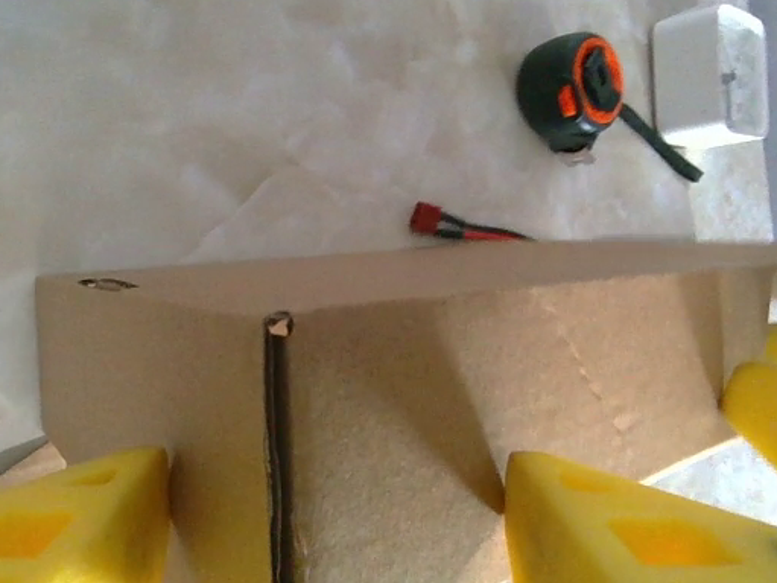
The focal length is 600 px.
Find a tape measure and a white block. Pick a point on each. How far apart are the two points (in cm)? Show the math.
Tape measure: pixel (572, 78), depth ≈ 29.8 cm
White block: pixel (706, 50), depth ≈ 38.0 cm
Offset in the image plane ≈ 12.8 cm
Depth offset = 38.0 - 29.8 = 8.2 cm
Total distance = √(offset in the image plane² + depth offset²) = √(12.8² + 8.2²) = 15.2 cm
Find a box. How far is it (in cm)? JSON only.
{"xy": [341, 402], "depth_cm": 7.4}
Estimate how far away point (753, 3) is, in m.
0.56
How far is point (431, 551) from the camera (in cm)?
8.3
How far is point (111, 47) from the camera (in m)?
0.20
